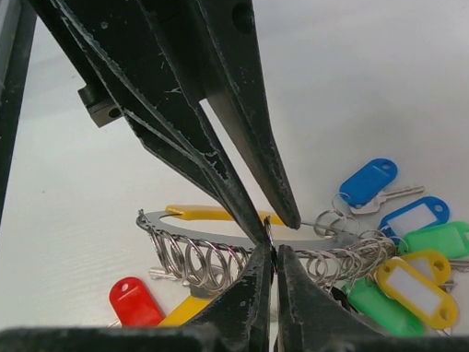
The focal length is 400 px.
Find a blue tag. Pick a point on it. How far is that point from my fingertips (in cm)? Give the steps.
Where the fingertips would meet: at (274, 253), depth ≈ 14.9 cm
Blue tag: at (377, 174), depth ≈ 27.4 cm
Forward = object depth - fingertip depth = 27.4 - 14.9 = 12.5 cm
Right of the fingertips ≈ 7.0 cm
Down from the fingertips ≈ -4.0 cm
Total distance = √(forward² + right² + down²) = √(12.5² + 7.0² + (-4.0)²) = 14.9 cm
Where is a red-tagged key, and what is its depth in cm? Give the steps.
Location: (133, 303)
Opposite edges: (117, 314), (151, 294)
Size in the image = √((151 - 117)² + (314 - 294)²) = 39 px
Real size ≈ 2.3 cm
Depth = focal length × real size / size in the image = 400 × 2.3 / 39 = 23.6 cm
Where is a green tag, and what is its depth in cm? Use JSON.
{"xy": [450, 239], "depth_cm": 24.2}
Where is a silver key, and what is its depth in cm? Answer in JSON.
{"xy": [371, 206], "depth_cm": 26.9}
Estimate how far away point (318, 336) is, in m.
0.073
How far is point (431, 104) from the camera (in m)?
0.317
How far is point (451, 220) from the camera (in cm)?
25.7
